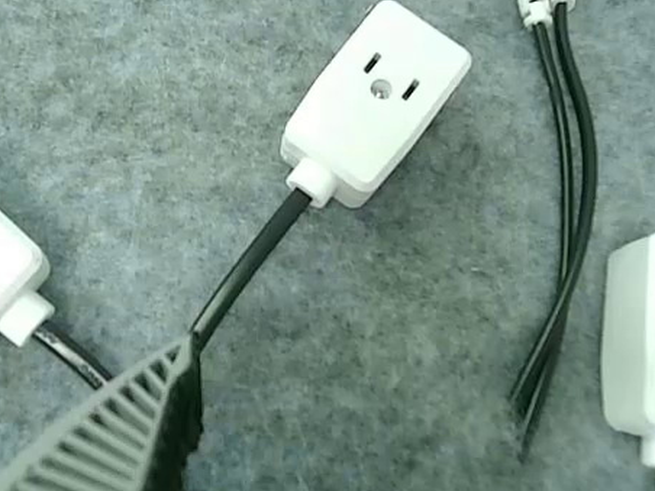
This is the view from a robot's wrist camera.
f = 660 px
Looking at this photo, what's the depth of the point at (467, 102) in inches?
6.2
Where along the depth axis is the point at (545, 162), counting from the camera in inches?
6.3
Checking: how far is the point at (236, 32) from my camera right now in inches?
5.9
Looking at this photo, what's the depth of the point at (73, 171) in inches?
5.3
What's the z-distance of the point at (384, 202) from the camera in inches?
5.8
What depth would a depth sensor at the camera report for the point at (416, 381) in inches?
5.5
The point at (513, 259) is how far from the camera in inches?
6.0
